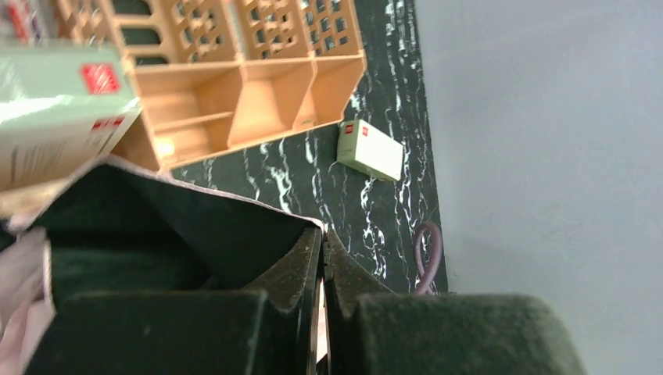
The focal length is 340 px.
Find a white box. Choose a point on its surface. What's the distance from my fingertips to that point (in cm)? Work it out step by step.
Where the fingertips would meet: at (320, 231), depth ≈ 14.9 cm
White box: at (369, 151), depth ≈ 45.6 cm
Forward = object depth − fingertip depth = 45.6 − 14.9 = 30.7 cm
Right of the fingertips ≈ 6.2 cm
Down from the fingertips ≈ -7.0 cm
Total distance = √(forward² + right² + down²) = √(30.7² + 6.2² + (-7.0)²) = 32.1 cm
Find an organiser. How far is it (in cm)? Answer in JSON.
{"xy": [245, 68], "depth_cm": 25.1}
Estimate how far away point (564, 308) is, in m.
0.598
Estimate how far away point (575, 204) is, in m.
0.555
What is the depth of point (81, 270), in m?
0.173
